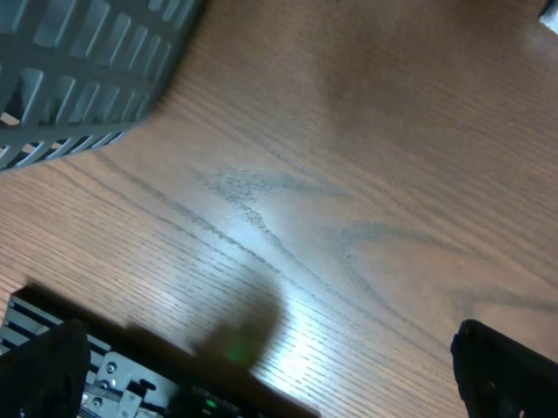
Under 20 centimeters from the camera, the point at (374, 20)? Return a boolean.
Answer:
false
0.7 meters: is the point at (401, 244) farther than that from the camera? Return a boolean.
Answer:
false
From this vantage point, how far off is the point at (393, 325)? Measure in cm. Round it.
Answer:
32 centimeters
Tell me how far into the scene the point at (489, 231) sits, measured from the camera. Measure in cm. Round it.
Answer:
30 centimeters
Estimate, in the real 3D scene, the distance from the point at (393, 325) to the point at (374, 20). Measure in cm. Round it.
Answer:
24 centimeters
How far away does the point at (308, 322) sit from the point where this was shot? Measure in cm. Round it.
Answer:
33 centimeters
